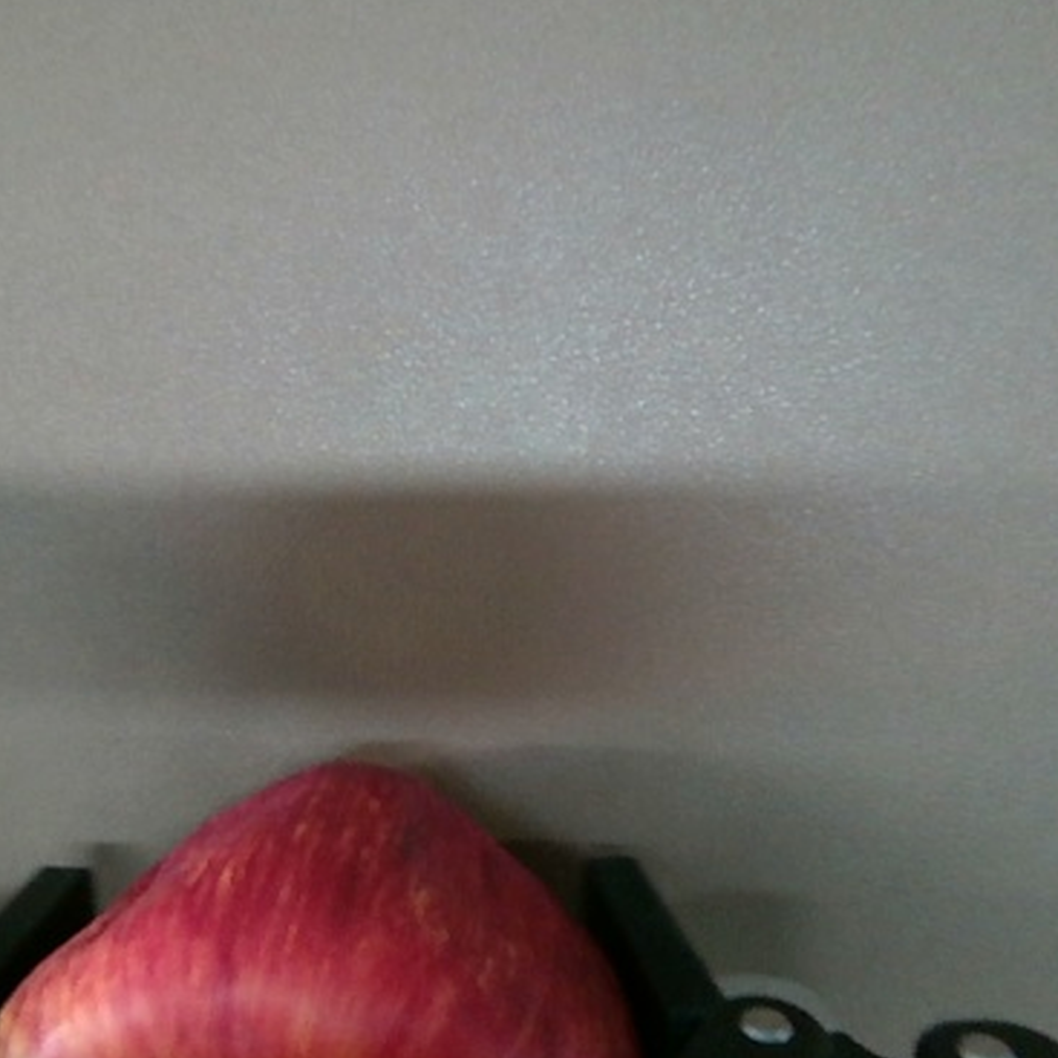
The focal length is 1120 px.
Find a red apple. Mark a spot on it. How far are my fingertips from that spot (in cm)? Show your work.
Where the fingertips would meet: pixel (342, 902), depth ≈ 16.4 cm
Red apple: pixel (341, 978), depth ≈ 10.2 cm
Ahead = object depth − fingertip depth = 10.2 − 16.4 = -6.2 cm
Right of the fingertips ≈ 0.4 cm
Down from the fingertips ≈ -1.6 cm
Distance = √(ahead² + right² + down²) = √((-6.2)² + 0.4² + (-1.6)²) = 6.4 cm
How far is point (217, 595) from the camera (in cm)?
15.5
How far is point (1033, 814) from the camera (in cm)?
14.6
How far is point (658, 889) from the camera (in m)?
0.150
